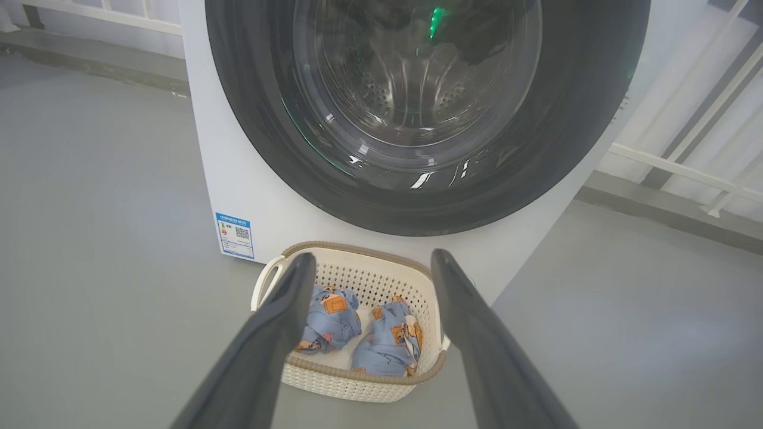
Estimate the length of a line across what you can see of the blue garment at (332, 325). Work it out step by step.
True span: about 10.4 cm
Edges: (325, 351), (343, 288)
Span in the image = sqrt((343 - 325)^2 + (351 - 288)^2) = 66 px
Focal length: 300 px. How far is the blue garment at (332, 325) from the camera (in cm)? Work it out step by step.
Distance from the camera = focal length * true span / span in the image = 300 * 10.4 / 66 = 47.3 cm
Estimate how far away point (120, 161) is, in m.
0.794
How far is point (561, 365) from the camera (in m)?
0.572
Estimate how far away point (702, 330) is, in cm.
72.3
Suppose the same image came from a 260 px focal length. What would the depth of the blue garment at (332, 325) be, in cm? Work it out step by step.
Distance from the camera = focal length * true span / span in the image = 260 * 10.4 / 66 = 41.0 cm
